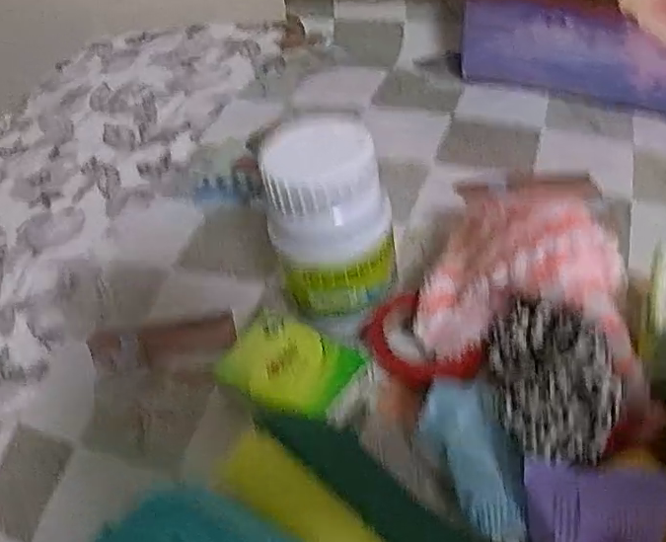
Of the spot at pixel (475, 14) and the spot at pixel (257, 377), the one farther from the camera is the spot at pixel (475, 14).
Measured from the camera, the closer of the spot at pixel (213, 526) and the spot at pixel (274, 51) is the spot at pixel (213, 526).
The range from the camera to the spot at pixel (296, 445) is 20cm.
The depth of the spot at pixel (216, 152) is 46cm.
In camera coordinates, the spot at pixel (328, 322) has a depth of 31cm.
